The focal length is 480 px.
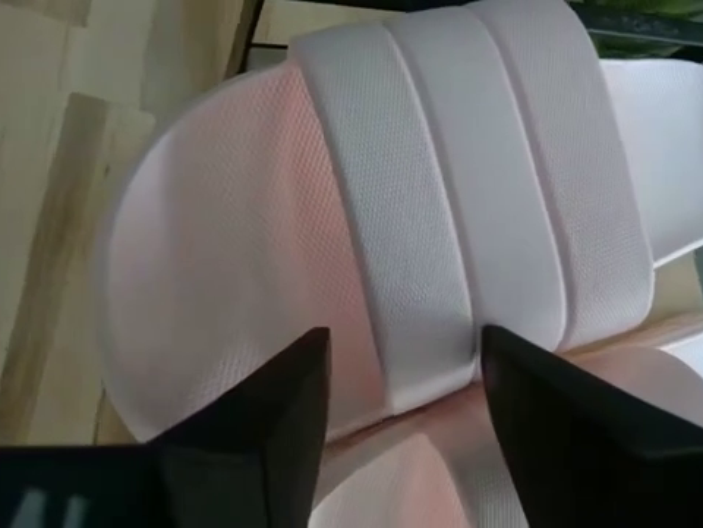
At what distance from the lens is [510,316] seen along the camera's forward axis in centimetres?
11.0

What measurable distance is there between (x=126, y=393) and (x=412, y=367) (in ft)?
0.23

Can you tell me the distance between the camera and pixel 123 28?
278 millimetres

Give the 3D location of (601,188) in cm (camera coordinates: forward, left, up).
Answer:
(11.4, -6.1, 1.9)

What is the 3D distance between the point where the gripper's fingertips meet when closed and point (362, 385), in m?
0.02

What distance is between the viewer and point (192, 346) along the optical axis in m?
0.13

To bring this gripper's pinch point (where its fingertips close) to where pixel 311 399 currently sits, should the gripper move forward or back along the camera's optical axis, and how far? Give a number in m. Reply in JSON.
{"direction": "back", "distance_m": 0.027}

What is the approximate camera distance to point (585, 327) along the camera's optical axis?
0.374 feet

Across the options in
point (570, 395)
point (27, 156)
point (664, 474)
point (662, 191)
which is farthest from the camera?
point (27, 156)

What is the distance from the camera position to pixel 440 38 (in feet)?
0.38

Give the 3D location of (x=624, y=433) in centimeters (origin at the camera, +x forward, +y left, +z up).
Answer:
(6.0, -3.5, -2.2)

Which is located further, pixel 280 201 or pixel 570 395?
pixel 280 201

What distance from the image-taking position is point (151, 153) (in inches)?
4.93

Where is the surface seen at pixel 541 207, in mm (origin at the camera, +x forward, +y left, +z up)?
(112, -45, 13)

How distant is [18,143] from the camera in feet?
0.81

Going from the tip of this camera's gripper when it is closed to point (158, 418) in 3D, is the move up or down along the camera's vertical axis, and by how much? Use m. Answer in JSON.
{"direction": "down", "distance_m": 0.020}

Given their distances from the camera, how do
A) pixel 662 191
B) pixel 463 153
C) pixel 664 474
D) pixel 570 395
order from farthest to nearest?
pixel 662 191 → pixel 463 153 → pixel 570 395 → pixel 664 474

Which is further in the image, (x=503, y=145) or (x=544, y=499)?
(x=503, y=145)

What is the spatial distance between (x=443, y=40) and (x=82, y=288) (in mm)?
220

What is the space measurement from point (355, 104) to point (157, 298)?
2.78 inches

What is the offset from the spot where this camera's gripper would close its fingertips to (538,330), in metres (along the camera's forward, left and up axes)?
(0.003, -0.030, 0.003)

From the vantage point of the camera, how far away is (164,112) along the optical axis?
27.9 cm

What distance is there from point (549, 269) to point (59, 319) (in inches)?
9.30

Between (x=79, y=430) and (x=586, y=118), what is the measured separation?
0.26 meters

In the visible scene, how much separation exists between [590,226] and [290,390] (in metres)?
0.08

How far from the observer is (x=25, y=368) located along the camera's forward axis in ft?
0.77

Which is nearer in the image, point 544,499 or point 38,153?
point 544,499
